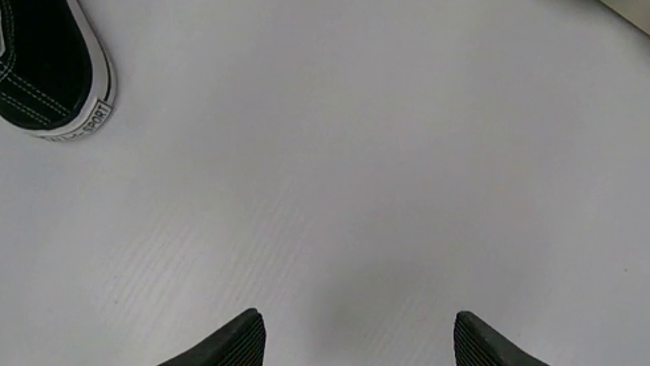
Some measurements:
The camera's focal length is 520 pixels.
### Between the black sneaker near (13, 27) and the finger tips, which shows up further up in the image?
the black sneaker near (13, 27)

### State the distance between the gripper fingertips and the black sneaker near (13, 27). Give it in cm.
22.7 cm

